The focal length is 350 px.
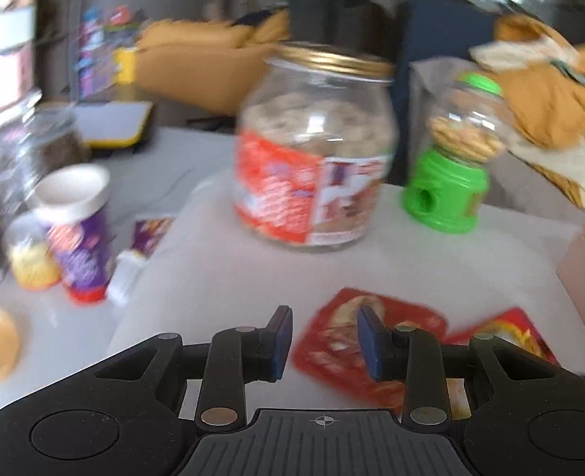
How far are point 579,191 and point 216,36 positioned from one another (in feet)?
4.331

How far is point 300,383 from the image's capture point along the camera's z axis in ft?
0.573

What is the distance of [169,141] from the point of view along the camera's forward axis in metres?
0.695

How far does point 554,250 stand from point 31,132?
63.7 cm

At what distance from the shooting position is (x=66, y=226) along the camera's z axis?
27.5 centimetres

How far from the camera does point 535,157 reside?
2.547ft

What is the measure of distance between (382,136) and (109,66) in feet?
9.669

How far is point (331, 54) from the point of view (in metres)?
0.209

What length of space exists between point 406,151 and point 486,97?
4.309 feet

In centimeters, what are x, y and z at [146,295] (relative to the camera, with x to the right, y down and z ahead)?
(-9.3, 3.6, 20.9)

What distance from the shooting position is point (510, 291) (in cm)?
25.3

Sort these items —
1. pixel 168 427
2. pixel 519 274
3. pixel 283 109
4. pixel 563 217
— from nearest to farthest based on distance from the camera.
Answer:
pixel 168 427
pixel 283 109
pixel 519 274
pixel 563 217

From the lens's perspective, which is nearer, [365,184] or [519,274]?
[365,184]

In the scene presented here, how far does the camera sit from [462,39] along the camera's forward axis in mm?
1194

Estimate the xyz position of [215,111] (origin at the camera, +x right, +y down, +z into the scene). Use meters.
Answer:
(-0.341, -0.541, 1.444)

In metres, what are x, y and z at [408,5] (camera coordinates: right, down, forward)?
(0.474, -0.991, 1.220)

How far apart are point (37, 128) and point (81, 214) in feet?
0.620

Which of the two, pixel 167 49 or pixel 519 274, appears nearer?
pixel 519 274

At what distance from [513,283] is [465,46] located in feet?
4.516

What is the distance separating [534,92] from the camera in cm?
77.0

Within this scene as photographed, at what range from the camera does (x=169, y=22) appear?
1.207m

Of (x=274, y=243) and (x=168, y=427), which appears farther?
(x=274, y=243)

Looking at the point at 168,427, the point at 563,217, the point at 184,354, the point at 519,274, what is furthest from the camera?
the point at 563,217
